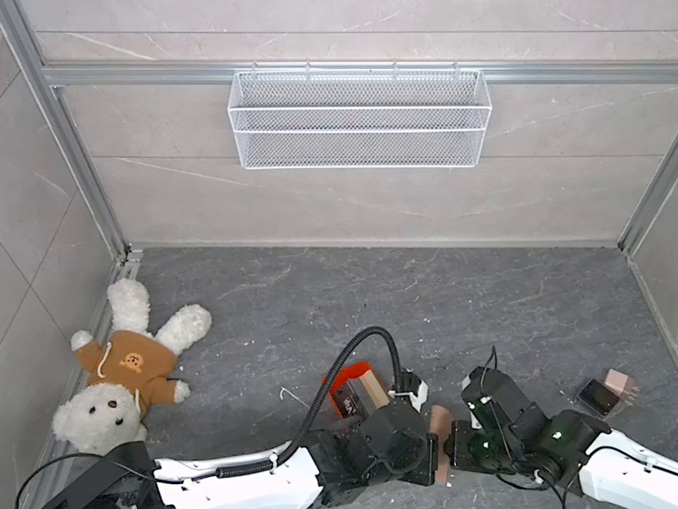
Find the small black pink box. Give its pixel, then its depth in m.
(600, 397), 0.960 m
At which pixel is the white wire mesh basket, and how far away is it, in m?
(436, 135), 1.005 m
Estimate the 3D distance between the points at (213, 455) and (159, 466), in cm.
46.3
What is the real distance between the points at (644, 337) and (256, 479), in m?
0.891
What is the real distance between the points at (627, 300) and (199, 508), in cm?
100.7
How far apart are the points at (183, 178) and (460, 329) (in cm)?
65.5
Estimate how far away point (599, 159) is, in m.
1.100
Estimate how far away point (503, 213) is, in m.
1.196
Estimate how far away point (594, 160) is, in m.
1.103
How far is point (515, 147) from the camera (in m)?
1.057
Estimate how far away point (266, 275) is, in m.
1.182
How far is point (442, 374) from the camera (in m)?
1.022
